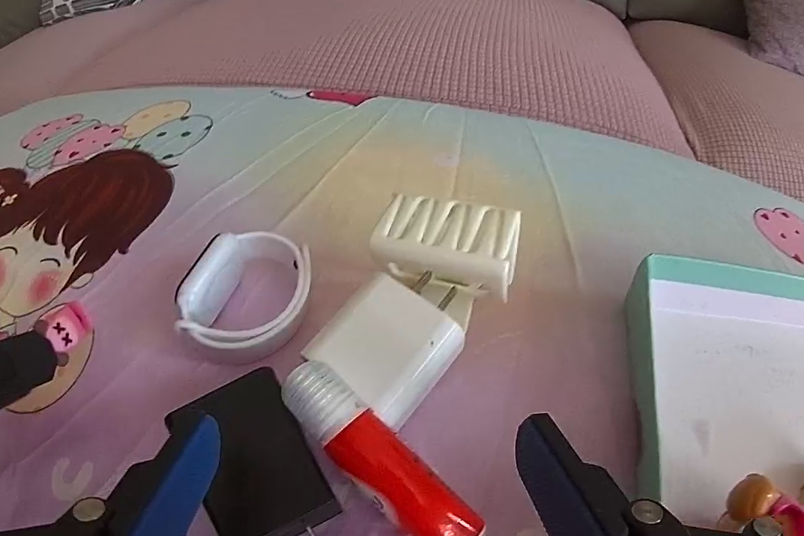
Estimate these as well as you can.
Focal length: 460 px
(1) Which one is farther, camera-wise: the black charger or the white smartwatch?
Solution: white smartwatch
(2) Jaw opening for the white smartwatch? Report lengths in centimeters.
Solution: 5.1
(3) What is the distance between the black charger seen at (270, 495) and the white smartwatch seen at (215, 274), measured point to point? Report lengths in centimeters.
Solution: 8.8
